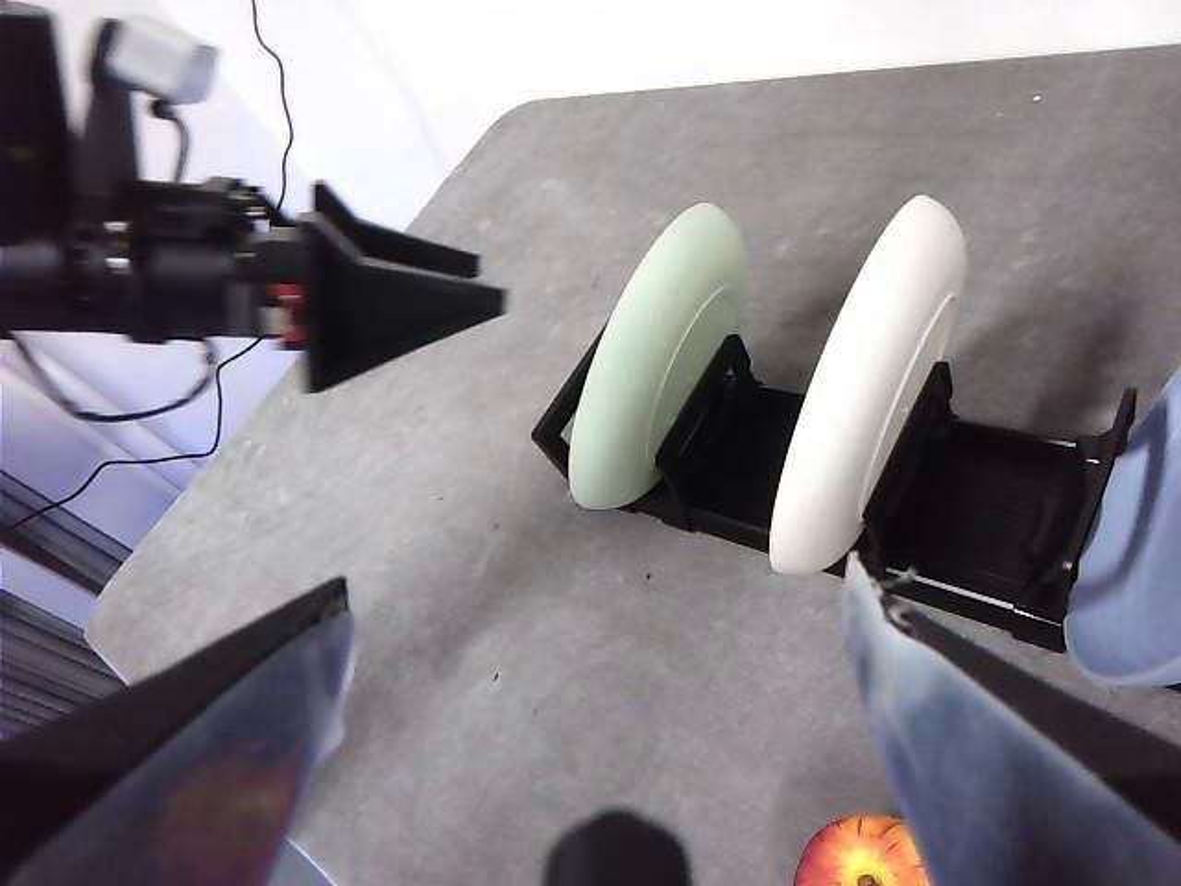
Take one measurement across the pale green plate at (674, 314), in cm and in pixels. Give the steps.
Actual size: about 18.0 cm
Edges: (580, 502), (728, 217)
Size in pixels = sqrt((728 - 580)^2 + (502 - 217)^2) = 321 px
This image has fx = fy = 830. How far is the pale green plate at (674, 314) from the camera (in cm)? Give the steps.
Distance = focal length * actual size / size in pixels = 830 * 18.0 / 321 = 46.5 cm
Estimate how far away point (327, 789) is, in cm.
55.8
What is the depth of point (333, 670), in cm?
12.0
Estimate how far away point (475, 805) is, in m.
0.50
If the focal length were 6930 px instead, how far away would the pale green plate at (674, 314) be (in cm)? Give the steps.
Distance = focal length * actual size / size in pixels = 6930 * 18.0 / 321 = 388.6 cm
